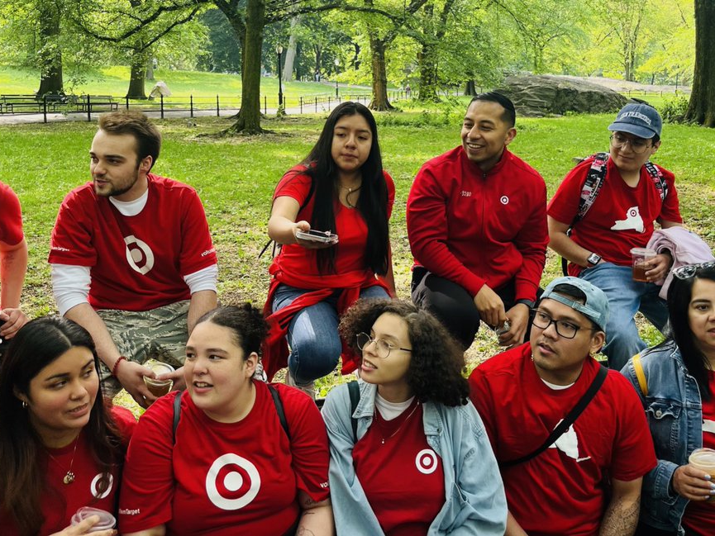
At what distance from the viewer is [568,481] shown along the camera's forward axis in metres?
3.34

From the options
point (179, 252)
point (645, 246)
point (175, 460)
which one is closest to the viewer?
point (175, 460)

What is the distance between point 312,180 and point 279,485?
1783 millimetres

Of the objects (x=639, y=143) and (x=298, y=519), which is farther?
(x=639, y=143)

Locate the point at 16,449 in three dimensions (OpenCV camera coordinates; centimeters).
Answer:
(-118, 63, 283)

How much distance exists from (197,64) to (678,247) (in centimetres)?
6042

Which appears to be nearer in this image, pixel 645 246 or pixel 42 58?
pixel 645 246

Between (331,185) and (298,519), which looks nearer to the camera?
(298,519)

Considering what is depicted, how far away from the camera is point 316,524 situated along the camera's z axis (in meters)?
3.15

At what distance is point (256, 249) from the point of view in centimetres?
909

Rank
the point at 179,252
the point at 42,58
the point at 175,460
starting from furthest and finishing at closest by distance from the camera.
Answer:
the point at 42,58, the point at 179,252, the point at 175,460

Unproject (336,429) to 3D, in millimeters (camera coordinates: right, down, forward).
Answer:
(-86, 652, 3294)

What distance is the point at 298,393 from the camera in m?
3.28

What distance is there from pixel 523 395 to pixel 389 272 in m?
1.48

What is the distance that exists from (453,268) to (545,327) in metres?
1.16

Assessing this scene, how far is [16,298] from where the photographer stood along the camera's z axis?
14.0 ft

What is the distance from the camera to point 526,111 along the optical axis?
92.5 ft

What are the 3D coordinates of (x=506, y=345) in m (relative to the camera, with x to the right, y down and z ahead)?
(0.81, 0.42, 4.46)

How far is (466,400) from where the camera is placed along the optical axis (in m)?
3.32

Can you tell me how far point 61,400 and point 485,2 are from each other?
70.7ft

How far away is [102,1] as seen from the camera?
21.9 meters

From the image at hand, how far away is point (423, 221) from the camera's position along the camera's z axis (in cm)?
454

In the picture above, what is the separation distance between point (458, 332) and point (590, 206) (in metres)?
1.22
